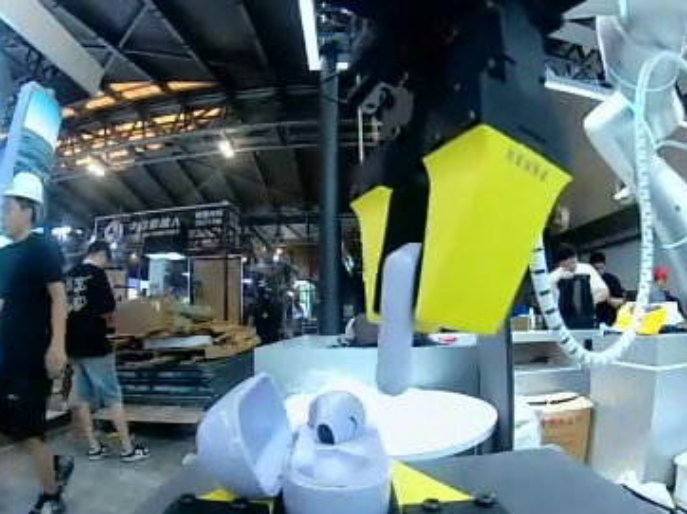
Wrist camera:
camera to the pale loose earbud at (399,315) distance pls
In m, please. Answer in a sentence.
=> The pale loose earbud at (399,315) sits 0.08 m from the camera.
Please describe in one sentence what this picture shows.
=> A gripper with yellow fingers holds a pale, elongated object above an open container in a large indoor hall, with several people in the background.
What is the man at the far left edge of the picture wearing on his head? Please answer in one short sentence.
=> He is wearing a white hard hat.
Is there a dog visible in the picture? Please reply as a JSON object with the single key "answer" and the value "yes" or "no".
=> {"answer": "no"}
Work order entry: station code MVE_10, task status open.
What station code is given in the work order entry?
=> MVE_10
